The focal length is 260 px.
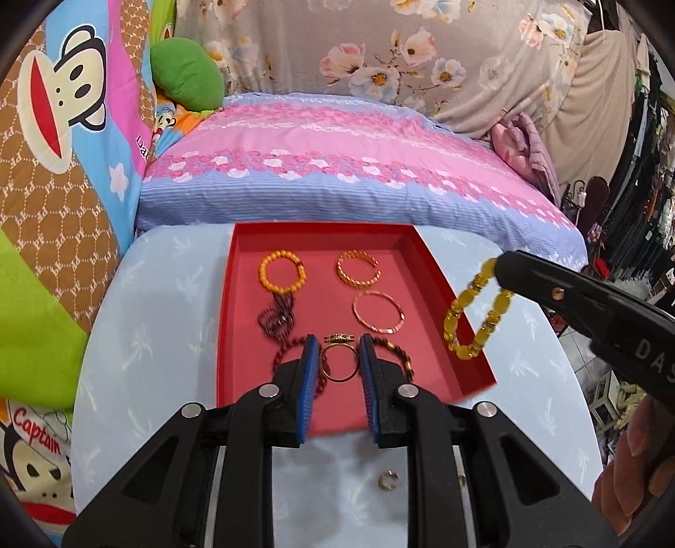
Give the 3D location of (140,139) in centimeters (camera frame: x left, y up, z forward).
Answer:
(37.2, 25.5, 33.4)

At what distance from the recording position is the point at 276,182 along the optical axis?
39.4 centimetres

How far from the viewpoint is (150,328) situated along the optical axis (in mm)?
228

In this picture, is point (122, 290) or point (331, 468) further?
point (122, 290)

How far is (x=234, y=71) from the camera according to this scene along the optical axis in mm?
739

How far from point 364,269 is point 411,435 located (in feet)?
0.92

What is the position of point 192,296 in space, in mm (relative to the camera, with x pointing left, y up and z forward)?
(169, -26, 268)

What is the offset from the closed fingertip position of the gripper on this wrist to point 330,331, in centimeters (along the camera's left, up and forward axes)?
(0.7, -2.5, 13.8)

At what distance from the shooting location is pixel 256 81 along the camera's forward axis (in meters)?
0.81

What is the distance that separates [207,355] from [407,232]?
29.5 cm

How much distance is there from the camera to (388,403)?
0.07 m

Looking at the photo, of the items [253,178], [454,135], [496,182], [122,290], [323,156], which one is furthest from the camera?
[454,135]

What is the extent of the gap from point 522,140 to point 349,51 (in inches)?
31.60

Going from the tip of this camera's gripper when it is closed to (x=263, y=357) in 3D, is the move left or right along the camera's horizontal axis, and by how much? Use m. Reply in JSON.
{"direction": "left", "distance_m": 0.071}

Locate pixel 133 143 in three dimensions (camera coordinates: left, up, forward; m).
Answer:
(0.357, 0.228, 0.304)

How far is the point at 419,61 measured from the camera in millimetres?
780

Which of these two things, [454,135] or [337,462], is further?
[454,135]

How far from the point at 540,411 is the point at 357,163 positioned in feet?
1.75

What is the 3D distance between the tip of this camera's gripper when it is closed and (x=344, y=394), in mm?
119

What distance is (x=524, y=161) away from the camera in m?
0.80

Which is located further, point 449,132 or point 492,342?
point 449,132

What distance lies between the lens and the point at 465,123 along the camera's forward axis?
0.96 meters

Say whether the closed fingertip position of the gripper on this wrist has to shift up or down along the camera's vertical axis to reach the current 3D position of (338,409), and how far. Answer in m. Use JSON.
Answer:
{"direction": "down", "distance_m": 0.087}

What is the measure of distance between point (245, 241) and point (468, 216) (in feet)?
1.38

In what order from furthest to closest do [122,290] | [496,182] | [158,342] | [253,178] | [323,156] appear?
[496,182], [323,156], [253,178], [122,290], [158,342]

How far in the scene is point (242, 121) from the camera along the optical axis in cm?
60.2

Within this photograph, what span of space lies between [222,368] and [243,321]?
80 mm
